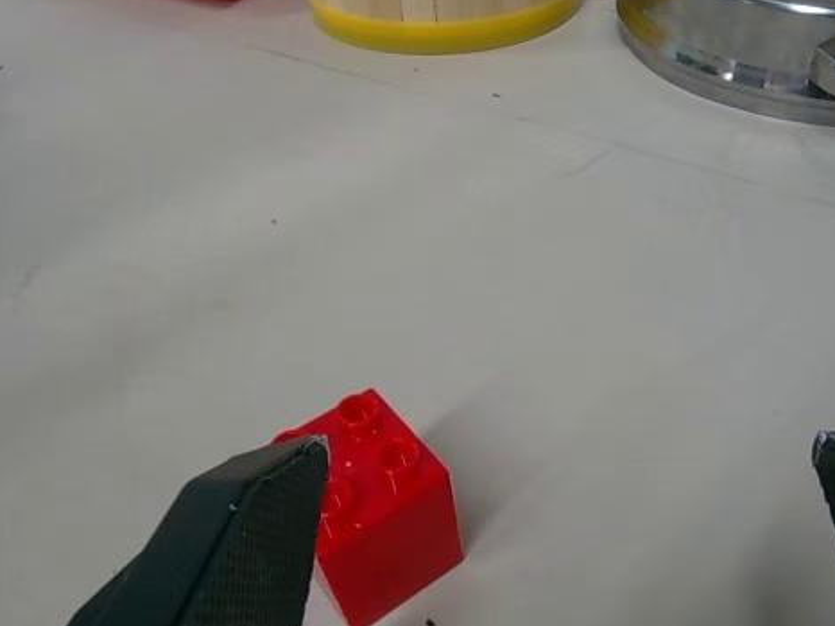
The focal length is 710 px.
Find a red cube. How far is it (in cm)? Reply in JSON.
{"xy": [389, 540], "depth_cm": 13.1}
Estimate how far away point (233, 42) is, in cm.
37.6
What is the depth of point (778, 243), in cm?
23.5
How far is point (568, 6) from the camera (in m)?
0.374
